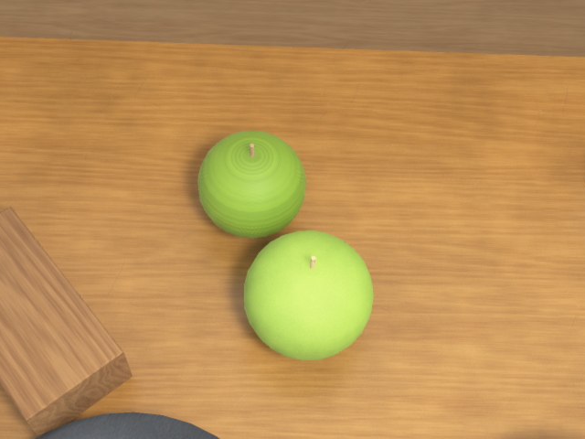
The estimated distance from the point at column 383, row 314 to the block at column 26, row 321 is 208mm.
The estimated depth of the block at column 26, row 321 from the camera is 450mm.
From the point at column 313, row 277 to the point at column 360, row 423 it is 95mm.
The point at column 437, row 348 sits 494mm from the camera.
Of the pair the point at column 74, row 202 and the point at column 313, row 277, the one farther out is the point at column 74, row 202.
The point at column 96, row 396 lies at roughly 461mm from the camera.
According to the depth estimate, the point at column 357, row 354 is 490mm from the camera.
